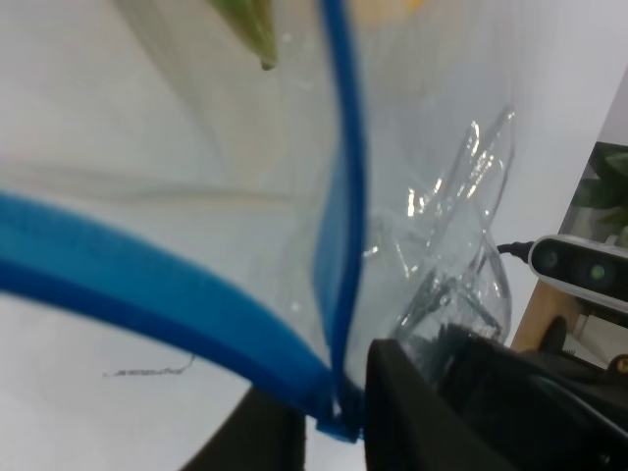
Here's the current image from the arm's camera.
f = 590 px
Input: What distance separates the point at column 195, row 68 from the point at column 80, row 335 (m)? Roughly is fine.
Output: about 0.08 m
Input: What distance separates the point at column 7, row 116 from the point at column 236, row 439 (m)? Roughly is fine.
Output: about 0.09 m
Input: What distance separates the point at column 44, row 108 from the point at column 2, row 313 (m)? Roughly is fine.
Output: about 0.05 m
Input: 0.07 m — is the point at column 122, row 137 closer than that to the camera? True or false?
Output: false
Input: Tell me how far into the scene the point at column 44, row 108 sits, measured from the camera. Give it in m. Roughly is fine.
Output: about 0.14 m
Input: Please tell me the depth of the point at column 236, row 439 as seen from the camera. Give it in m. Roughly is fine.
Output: about 0.08 m
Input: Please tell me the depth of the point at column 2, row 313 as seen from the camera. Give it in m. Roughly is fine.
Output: about 0.14 m
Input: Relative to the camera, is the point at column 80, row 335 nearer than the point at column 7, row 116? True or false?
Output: false
